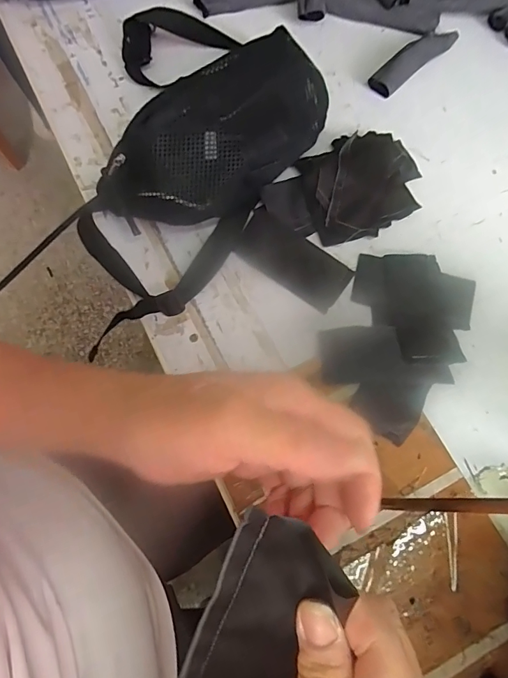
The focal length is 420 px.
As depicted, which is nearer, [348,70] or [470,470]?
[470,470]

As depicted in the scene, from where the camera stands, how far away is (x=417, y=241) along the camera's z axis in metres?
0.428

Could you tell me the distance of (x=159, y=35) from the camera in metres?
0.510

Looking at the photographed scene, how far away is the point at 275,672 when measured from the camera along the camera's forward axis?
0.184 metres

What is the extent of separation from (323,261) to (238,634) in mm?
324

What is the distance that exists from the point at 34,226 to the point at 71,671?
135.4cm

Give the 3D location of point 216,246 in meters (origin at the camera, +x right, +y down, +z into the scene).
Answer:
(-0.038, -0.092, 0.412)

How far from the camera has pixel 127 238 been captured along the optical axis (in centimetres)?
41.6

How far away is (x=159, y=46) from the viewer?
513mm

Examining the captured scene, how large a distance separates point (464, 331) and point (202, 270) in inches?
10.07

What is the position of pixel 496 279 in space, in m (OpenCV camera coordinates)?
(0.245, -0.060, 0.421)

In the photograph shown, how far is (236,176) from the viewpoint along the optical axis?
0.401 m

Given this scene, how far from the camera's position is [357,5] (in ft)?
1.723

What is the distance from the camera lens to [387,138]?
46.8cm

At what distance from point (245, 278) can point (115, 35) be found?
1.189 feet

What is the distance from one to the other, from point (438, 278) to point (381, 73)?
0.260m

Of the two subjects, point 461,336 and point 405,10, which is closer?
point 461,336

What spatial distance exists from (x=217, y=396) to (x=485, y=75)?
583mm

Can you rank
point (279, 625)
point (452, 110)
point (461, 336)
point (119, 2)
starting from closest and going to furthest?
point (279, 625), point (461, 336), point (452, 110), point (119, 2)

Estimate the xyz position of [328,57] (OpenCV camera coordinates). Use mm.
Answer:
(92, -346, 512)

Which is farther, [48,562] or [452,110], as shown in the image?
[452,110]

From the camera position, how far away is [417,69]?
0.503 metres

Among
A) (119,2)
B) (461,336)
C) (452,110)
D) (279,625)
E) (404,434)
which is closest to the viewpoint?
(279,625)
